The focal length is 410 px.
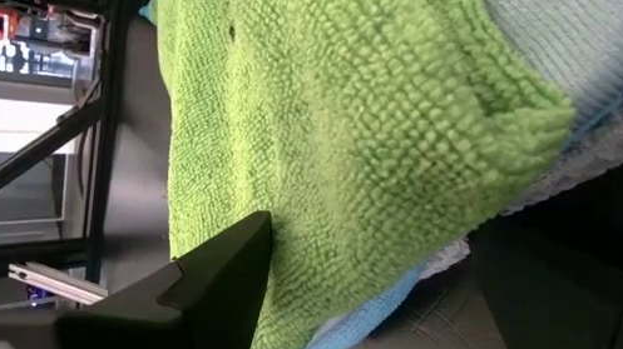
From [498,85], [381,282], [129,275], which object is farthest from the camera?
[129,275]

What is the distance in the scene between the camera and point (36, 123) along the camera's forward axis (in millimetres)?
4537

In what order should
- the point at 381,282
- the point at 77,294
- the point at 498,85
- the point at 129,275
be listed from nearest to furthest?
the point at 498,85
the point at 381,282
the point at 129,275
the point at 77,294

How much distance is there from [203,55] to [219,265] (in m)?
0.098

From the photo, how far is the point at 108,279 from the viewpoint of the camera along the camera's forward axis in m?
0.551

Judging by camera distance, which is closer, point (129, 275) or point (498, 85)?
point (498, 85)

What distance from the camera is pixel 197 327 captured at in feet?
0.208

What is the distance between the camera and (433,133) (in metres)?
0.070

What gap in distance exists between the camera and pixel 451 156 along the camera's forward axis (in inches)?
2.72

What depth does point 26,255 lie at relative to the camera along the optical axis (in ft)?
1.850

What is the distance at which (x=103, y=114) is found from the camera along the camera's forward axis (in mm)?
523

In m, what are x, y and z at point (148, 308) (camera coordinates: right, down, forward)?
(-0.023, 0.019, 0.059)

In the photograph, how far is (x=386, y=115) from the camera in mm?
75

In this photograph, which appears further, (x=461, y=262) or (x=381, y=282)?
(x=461, y=262)

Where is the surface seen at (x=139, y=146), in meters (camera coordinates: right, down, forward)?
(-0.179, -0.029, 0.431)

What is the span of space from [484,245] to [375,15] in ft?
0.191

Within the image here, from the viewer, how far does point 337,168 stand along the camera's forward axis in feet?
0.281

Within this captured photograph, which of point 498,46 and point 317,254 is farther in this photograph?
point 317,254

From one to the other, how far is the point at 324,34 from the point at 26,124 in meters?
5.407

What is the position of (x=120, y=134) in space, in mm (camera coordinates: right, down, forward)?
(-232, -49, 503)

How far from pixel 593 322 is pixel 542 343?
0.016 meters

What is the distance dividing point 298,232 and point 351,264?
0.055 feet

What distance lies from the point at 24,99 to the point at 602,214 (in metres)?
5.457
